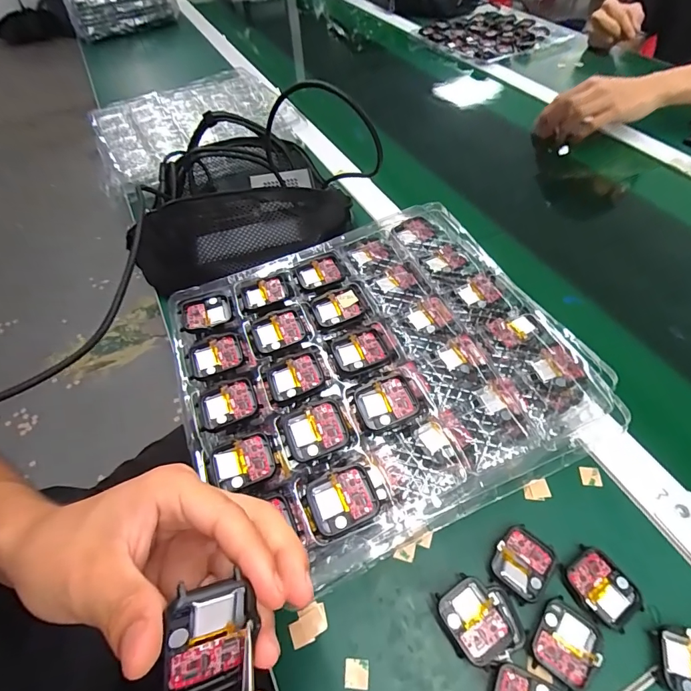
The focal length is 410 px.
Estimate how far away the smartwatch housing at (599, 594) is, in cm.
28.6
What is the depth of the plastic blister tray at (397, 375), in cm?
33.5
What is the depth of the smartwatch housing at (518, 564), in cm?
29.7
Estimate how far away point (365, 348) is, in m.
0.33
